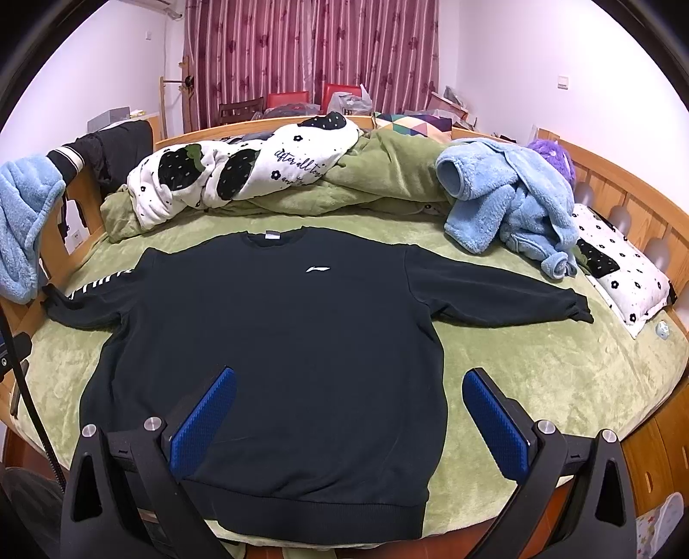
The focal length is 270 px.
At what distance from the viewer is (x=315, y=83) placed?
175.7cm

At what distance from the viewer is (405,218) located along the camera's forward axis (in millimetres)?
743

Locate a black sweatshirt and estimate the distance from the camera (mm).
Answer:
[276,344], 382 mm

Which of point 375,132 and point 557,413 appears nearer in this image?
point 557,413

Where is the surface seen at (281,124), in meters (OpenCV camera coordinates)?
(-0.282, -0.694, 0.909)

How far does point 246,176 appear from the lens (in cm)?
64.6

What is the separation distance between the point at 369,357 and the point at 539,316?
35.8 centimetres

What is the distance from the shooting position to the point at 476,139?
65.0cm

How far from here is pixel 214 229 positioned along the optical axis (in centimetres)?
67.0

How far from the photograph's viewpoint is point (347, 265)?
0.53m

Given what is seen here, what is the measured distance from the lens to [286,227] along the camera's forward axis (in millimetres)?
676

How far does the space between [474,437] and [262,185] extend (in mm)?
731

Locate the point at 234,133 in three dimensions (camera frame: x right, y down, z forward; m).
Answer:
(-0.487, -0.676, 0.901)

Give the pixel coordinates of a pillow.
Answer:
[620, 271]

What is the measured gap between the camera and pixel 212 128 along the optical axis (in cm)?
87.5

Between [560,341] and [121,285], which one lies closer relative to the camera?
[560,341]

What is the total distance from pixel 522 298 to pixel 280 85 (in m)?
2.41

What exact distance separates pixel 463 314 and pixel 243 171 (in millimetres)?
660
